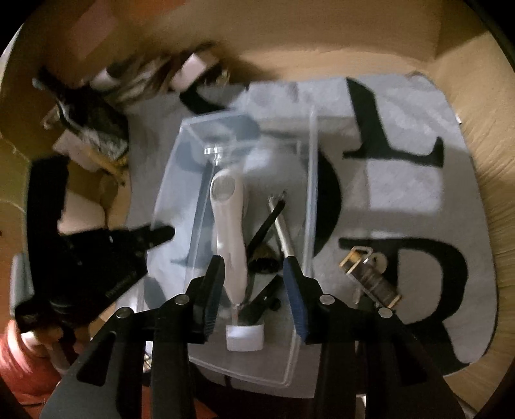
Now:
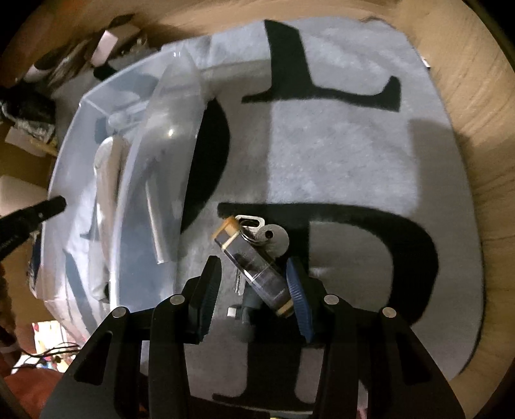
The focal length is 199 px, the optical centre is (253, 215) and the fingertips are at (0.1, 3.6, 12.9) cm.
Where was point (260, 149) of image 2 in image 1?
[364, 198]
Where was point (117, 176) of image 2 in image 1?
[242, 210]
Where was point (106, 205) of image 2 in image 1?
[229, 235]
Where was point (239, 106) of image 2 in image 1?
[342, 160]
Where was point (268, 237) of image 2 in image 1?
[375, 261]
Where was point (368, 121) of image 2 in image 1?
[426, 178]
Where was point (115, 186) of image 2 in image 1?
[241, 218]
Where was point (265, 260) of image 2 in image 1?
[378, 276]
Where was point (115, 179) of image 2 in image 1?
[241, 212]
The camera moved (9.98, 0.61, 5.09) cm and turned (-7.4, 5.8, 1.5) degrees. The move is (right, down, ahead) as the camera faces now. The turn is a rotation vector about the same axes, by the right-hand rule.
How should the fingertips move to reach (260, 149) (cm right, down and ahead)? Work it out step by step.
Match in image 1: (364, 198)
Lens distortion: too large to triangulate
Depth by eye ≈ 16.0 cm
Right of the camera ≈ 0.6 cm
Down from the camera ≈ -5.5 cm
From the fingertips = (right, down, depth) - fingertips = (0.6, -5.5, 16.0) - (0.1, 3.6, 12.9) = (0.5, -9.1, 3.1) cm
Is that point where the fingertips would close? no
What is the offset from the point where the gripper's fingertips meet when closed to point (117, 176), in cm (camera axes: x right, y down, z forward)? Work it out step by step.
Match in image 1: (242, 210)
Lens distortion: too large to triangulate
Depth by eye ≈ 16.1 cm
Right of the camera ≈ -13.4 cm
Down from the camera ≈ -3.8 cm
From the fingertips = (right, down, depth) - fingertips = (-13.4, -3.8, 16.1) - (0.1, 3.6, 12.9) = (-13.5, -7.4, 3.2) cm
Is that point where the fingertips would close? no
